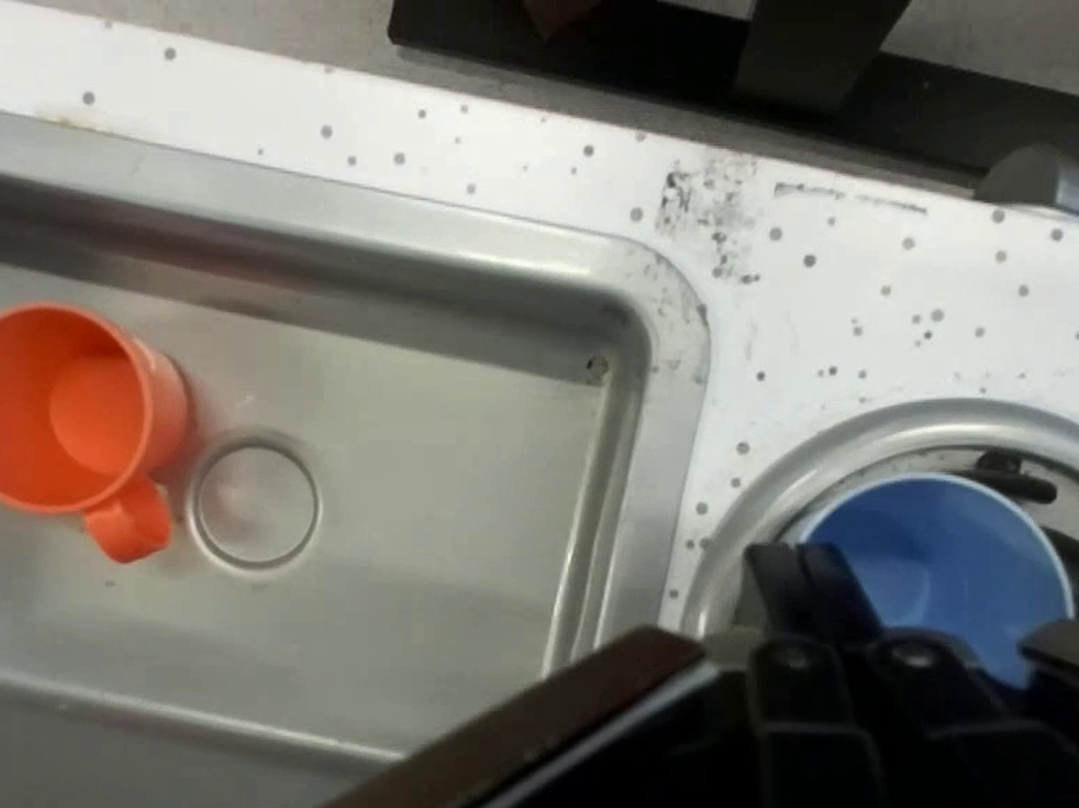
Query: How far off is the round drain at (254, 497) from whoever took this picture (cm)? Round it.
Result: 33 centimetres.
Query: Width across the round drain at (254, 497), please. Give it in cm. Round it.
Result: 4 centimetres.
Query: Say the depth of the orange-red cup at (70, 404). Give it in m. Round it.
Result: 0.32 metres.
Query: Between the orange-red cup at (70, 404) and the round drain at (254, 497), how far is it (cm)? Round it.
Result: 6 centimetres.
